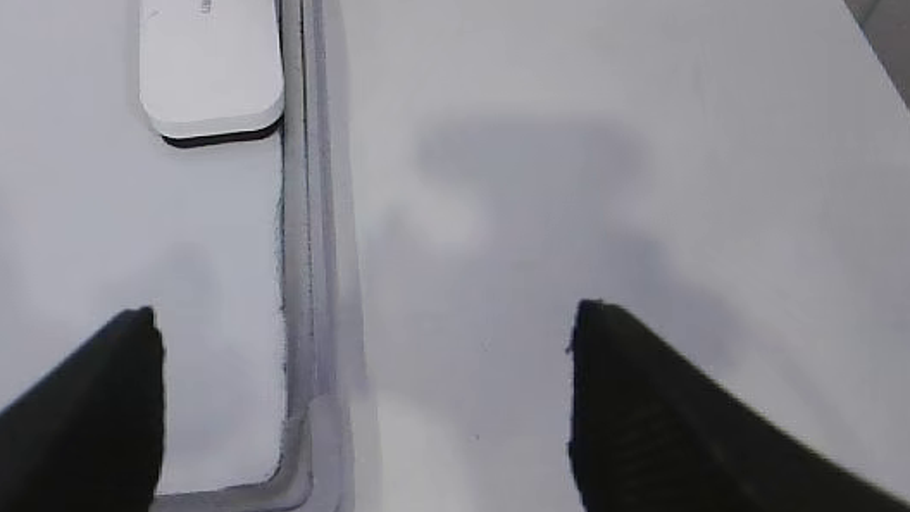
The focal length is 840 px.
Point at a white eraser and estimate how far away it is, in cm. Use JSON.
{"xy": [209, 42], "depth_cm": 37.1}
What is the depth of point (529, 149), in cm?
38.3
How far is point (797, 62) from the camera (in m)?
0.41
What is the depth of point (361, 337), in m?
0.33
